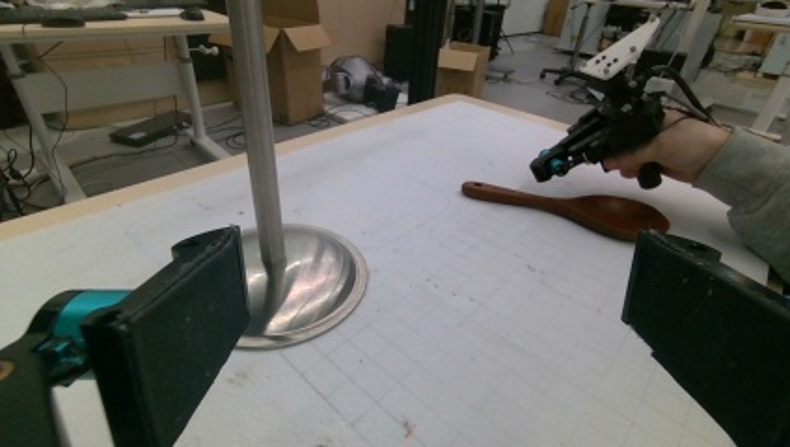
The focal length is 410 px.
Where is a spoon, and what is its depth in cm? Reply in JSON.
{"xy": [615, 216], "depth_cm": 43.2}
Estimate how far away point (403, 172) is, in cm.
51.0
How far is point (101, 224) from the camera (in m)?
0.378
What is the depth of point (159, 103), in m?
2.246
